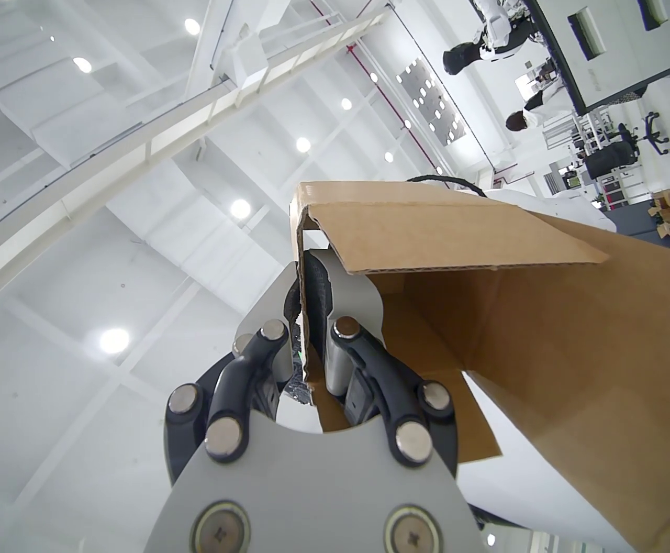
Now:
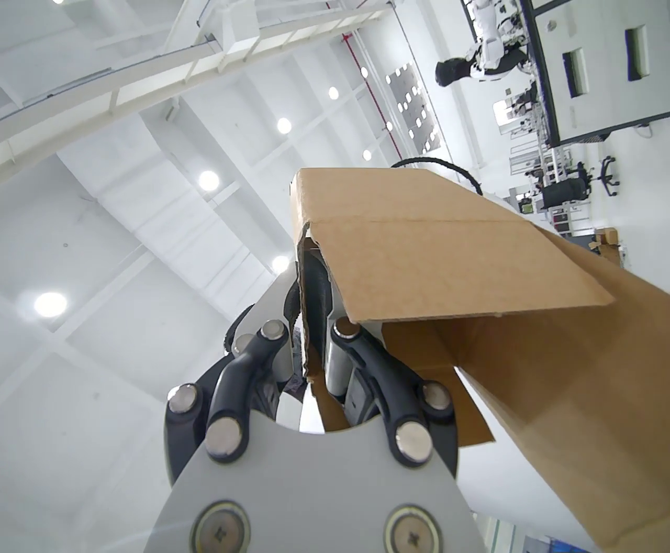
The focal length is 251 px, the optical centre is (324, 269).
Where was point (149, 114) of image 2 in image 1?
[180, 157]
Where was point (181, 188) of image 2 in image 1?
[216, 219]
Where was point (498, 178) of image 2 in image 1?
[534, 155]
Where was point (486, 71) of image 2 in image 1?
[496, 50]
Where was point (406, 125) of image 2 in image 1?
[425, 120]
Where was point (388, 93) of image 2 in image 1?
[401, 92]
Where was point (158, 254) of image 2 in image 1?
[203, 283]
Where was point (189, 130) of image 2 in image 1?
[217, 166]
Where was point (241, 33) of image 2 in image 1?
[251, 67]
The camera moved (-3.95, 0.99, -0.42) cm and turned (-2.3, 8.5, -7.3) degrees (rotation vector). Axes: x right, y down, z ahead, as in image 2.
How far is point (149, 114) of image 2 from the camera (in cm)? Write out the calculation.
Same point in image 1: (180, 157)
Lens distortion: too large to triangulate
Depth ≈ 313.3 cm
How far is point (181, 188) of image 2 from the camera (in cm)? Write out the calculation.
Same point in image 1: (216, 219)
Lens distortion: small
Corrected for the turn = (216, 219) rotated by (2.3, -8.5, 7.3) degrees = (176, 187)
Parallax in x = 176 - 181 = -5 px, too small to triangulate
Depth ≈ 298.2 cm
